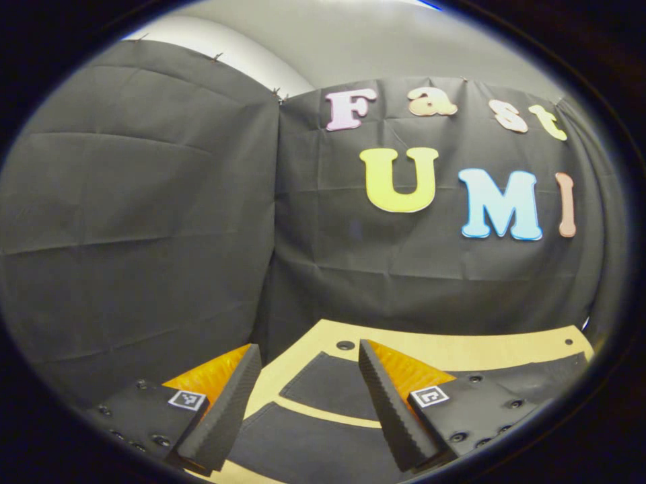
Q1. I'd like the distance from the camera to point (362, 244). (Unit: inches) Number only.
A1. 40.2

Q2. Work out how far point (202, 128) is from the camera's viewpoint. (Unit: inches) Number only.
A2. 30.6

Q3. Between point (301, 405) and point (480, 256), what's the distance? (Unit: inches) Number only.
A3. 33.8

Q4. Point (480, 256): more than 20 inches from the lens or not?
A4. Yes

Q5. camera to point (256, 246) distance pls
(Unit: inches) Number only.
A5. 48.8

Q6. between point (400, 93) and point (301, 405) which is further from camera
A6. point (400, 93)

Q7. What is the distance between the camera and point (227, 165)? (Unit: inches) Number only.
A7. 38.3

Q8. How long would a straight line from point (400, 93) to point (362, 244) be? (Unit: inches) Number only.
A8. 38.9

